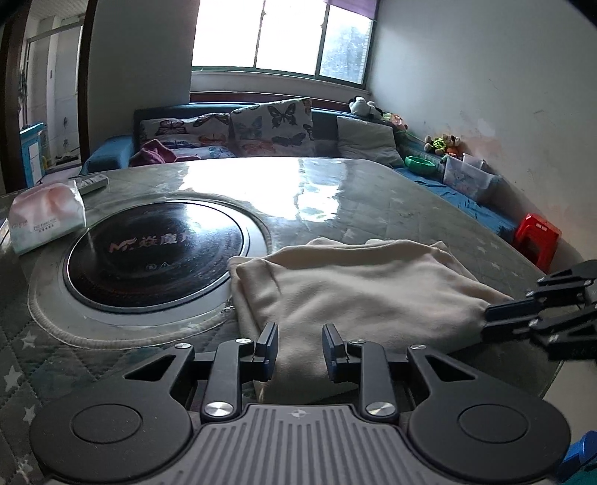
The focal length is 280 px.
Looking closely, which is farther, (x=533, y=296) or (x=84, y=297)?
(x=84, y=297)

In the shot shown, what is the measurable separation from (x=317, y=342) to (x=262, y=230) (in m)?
0.20

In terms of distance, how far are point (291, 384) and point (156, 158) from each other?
144.6cm

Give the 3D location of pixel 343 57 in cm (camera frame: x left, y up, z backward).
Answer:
(-49.2, 232.8, -247.2)

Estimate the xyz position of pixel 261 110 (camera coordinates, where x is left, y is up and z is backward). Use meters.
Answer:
(0.265, 1.053, -1.695)

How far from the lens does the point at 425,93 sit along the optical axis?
2.11 m

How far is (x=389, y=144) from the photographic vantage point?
2.19m

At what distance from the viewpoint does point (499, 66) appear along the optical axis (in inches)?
52.65

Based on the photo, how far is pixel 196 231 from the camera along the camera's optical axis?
0.33 meters

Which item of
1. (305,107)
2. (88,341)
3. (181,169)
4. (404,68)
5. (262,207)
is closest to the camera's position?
(88,341)

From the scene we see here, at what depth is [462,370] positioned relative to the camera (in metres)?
0.08

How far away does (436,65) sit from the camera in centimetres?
186.7

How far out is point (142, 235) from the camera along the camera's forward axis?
309mm

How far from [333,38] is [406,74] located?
2.959 feet

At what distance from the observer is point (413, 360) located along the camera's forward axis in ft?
0.30

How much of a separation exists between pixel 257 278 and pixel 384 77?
3.21 metres

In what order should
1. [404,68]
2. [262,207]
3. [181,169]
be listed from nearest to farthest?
1. [262,207]
2. [181,169]
3. [404,68]

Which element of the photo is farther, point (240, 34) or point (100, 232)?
point (240, 34)

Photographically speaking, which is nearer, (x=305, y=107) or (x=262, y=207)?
(x=262, y=207)

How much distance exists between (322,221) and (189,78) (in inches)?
73.30

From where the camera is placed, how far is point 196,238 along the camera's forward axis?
321 millimetres

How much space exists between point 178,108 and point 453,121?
222.7 centimetres

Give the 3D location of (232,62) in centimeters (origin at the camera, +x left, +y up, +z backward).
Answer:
(64.9, 194.4, -210.5)
